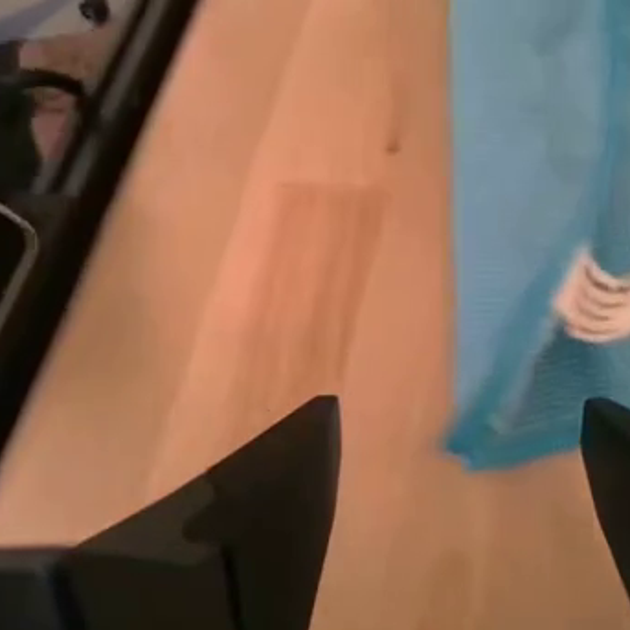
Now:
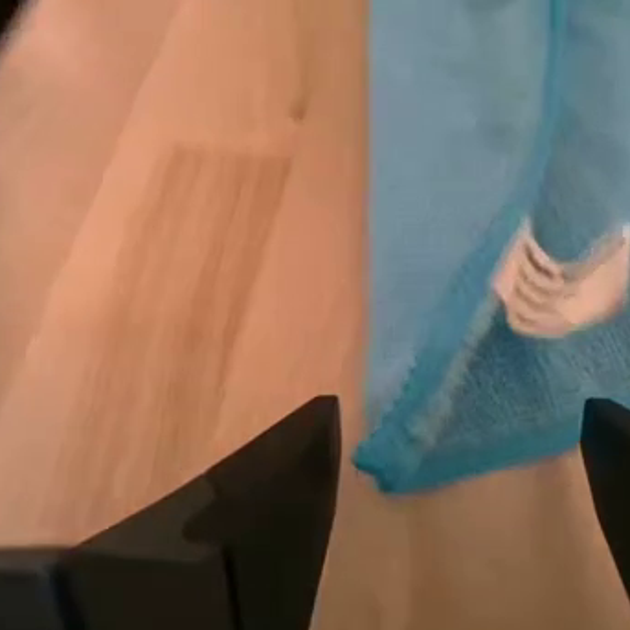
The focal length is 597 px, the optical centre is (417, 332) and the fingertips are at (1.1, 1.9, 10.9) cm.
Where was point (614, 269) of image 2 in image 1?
out of view
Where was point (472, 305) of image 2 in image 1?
[542, 318]
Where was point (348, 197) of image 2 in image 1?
[436, 222]
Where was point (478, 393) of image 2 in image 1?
[547, 389]
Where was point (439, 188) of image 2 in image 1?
[513, 213]
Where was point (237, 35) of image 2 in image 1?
[339, 81]
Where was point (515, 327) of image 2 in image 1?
[575, 335]
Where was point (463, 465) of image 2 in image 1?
[537, 448]
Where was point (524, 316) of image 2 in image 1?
[582, 326]
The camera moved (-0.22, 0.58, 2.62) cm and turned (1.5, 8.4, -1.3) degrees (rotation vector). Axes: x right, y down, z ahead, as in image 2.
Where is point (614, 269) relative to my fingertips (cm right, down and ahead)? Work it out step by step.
In image 1: out of view, so can't triangulate
Depth by eye ≈ 12.9 cm
Right of the camera = (x − centre x) × depth ÷ focal length = (614 − 417) × 12.9 ÷ 597 = 4.3 cm
Down from the camera = (y − centre y) × depth ÷ focal length = (269 − 332) × 12.9 ÷ 597 = -1.4 cm
Offset = (right, down, depth) − fingertips = (4.3, -1.4, 12.9) − (1.1, 1.9, 10.9) = (3.2, -3.3, 2.0) cm
Would the fingertips close on that exact spot? no
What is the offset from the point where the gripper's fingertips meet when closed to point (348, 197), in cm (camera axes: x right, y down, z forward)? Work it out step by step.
In image 1: (436, 222)
Lens distortion: small
Without the rotation = (436, 222) rotated by (-1.5, -8.4, 1.3) degrees = (351, 237)
Parallax in y = 237 − 197 = 40 px
Pixels from centre = 237 − 332 = -95 px
Depth = (focal length × move down − pixels from centre × move ahead) ÷ parallax = (597 × 0.58 − (-95) × 2.62) ÷ 40 = (346.26 − (-248.9)) ÷ 40 = 595.16 ÷ 40 = 14.9 cm
Right of the camera = (x − centre x) × depth ÷ focal length = (348 − 417) × 14.9 ÷ 597 = -1.7 cm
Down from the camera = (y − centre y) × depth ÷ focal length = (197 − 332) × 14.9 ÷ 597 = -3.4 cm
Offset = (right, down, depth) − fingertips = (-1.7, -3.4, 14.9) − (1.1, 1.9, 10.9) = (-2.8, -5.3, 4.0) cm
Would the fingertips close on that exact spot? no
